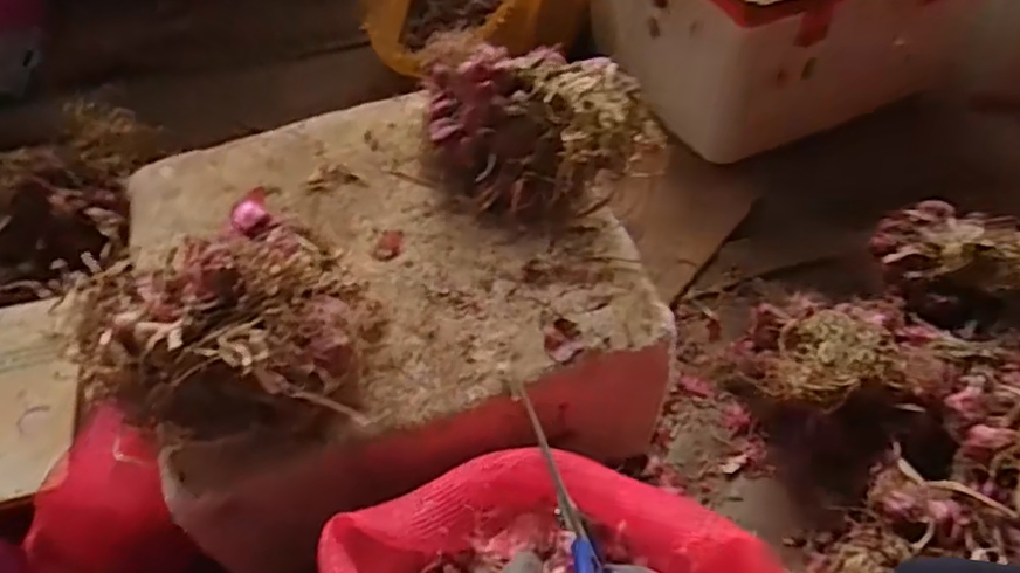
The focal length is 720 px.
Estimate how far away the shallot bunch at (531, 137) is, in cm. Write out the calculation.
Opposite edges: (424, 131), (664, 131)
Actual span ≈ 22.1 cm
Apparent span = 664 - 424 = 240 px
Distance from the camera = focal length · actual span / apparent span = 720 · 22.1 / 240 = 66.3 cm
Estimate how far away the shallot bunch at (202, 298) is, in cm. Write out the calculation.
Opposite edges: (64, 306), (376, 306)
Actual span ≈ 24.7 cm
Apparent span = 376 - 64 = 312 px
Distance from the camera = focal length · actual span / apparent span = 720 · 24.7 / 312 = 57.0 cm
